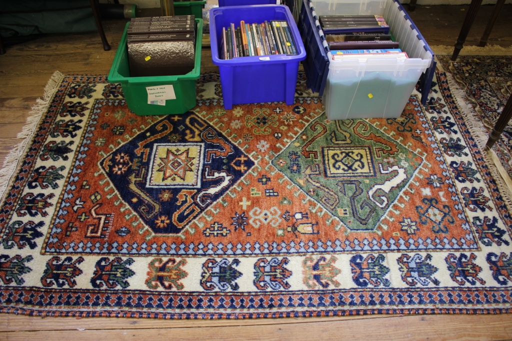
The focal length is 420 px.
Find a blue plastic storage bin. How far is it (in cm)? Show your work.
Pixel: (255, 68)
Edge pixels: (238, 6), (269, 101)
Size in pixels = √((269 - 238)² + (101 - 6)²) = 100 px
True size ≈ 41.6 cm
Distance from the camera = focal length · true size / size in pixels = 420 · 41.6 / 100 = 174.7 cm
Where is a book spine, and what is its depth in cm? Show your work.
Pixel: (244, 38)
Edge pixels: (241, 20), (247, 55)
Size in pixels = √((247 - 241)² + (55 - 20)²) = 36 px
True size ≈ 15.0 cm
Distance from the camera = focal length · true size / size in pixels = 420 · 15.0 / 36 = 175.0 cm
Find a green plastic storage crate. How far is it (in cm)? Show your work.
Pixel: (143, 82)
Edge pixels: (108, 80), (194, 82)
Size in pixels = √((194 - 108)² + (82 - 80)²) = 86 px
True size ≈ 35.3 cm
Distance from the camera = focal length · true size / size in pixels = 420 · 35.3 / 86 = 172.4 cm
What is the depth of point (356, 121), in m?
1.820
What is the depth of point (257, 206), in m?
1.558
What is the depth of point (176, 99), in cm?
175.8
